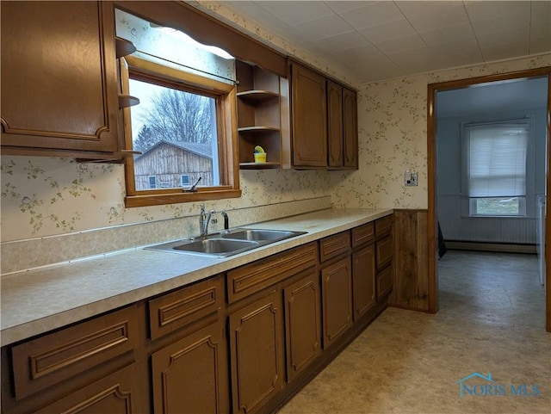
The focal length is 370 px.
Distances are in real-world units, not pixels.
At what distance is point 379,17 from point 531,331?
266 centimetres

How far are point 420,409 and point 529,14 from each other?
93.3 inches

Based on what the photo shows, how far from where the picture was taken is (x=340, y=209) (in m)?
3.82

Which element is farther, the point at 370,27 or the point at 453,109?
the point at 453,109

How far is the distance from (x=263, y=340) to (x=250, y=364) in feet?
0.43

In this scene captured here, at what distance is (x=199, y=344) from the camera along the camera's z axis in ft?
4.83

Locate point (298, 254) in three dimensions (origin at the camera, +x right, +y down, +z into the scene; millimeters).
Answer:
(129, 268, 2107)

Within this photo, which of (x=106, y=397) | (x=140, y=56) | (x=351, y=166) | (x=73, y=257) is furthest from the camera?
(x=351, y=166)

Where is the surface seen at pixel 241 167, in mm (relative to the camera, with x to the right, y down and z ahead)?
(-244, -284, 2674)

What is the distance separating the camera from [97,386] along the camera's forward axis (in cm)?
112

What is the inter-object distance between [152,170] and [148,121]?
0.93 feet

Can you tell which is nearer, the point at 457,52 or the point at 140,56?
the point at 140,56

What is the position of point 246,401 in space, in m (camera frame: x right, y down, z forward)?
(-0.13, 0.90, 1.73)

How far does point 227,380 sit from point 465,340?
209 cm

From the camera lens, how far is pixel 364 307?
3006 millimetres

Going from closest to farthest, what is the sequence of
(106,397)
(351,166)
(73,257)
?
1. (106,397)
2. (73,257)
3. (351,166)

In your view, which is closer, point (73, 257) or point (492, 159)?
point (73, 257)

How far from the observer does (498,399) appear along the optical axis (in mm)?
2105

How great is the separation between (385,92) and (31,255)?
3.25 meters

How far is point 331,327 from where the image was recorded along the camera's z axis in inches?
98.0

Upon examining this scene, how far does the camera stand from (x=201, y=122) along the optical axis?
8.27ft

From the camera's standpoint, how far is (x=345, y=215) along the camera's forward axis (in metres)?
3.21

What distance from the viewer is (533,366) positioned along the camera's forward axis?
245 cm
